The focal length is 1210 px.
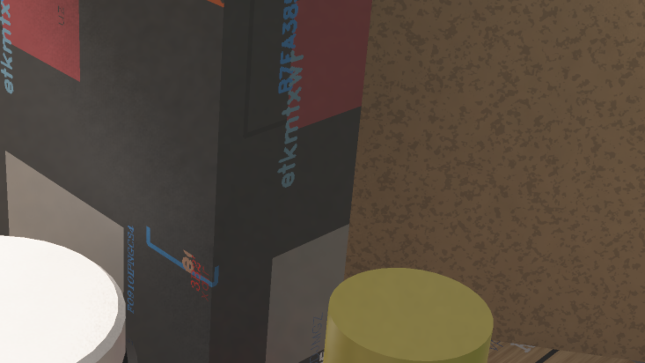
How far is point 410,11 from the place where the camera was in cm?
47.0

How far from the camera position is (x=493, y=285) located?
0.520m

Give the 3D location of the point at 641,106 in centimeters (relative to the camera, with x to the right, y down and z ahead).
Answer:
(12.4, -2.9, 47.5)

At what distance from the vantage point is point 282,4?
12.14 inches

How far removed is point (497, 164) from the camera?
0.494 metres

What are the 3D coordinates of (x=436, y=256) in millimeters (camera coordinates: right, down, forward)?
(49, 32, 518)

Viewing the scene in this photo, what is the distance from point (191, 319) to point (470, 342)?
0.471ft

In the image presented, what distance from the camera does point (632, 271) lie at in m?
0.509

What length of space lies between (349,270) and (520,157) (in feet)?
0.297

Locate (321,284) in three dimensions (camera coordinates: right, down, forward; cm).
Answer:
(0.0, 3.1, 36.8)

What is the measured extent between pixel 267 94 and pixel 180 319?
0.073 m

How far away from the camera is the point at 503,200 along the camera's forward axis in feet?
1.645

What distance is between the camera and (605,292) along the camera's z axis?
51.5 cm

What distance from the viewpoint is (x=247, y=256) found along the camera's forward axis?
337 mm

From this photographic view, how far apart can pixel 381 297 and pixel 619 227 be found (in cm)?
29.7

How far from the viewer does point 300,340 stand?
0.372m

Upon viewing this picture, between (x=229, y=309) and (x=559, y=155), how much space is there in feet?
0.647

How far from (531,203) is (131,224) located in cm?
20.6
